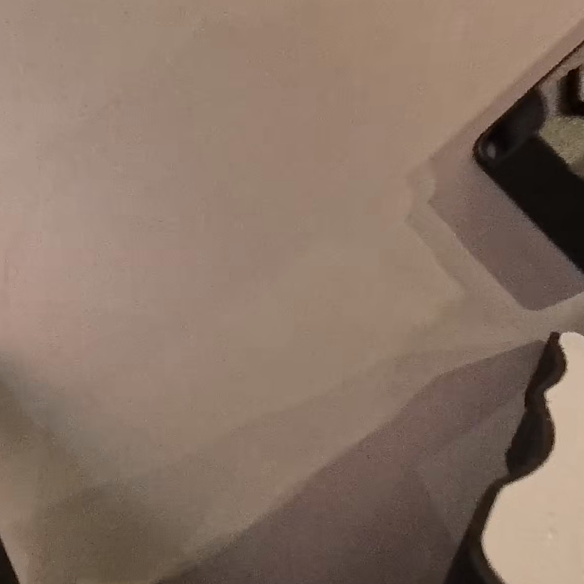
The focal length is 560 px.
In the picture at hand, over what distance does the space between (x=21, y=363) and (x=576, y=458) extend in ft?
0.372

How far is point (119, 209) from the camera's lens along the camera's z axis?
13.5 cm

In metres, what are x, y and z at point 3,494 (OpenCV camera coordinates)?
(-0.067, 0.047, 0.119)

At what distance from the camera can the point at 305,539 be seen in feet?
0.408

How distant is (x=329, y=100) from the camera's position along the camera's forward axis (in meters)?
0.145

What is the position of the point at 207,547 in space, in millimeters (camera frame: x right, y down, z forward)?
(-20, 59, 122)

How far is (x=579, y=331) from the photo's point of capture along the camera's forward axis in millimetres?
140

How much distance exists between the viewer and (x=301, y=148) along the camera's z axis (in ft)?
0.466

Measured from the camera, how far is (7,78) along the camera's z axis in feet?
0.452

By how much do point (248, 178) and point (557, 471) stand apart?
9.2 centimetres

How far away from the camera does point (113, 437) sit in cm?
12.4

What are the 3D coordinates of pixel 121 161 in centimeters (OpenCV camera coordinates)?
(-4.2, -3.1, 13.7)

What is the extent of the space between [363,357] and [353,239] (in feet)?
0.093

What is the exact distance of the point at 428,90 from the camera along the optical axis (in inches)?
5.83

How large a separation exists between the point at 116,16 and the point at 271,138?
0.163 feet

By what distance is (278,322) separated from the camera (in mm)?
134
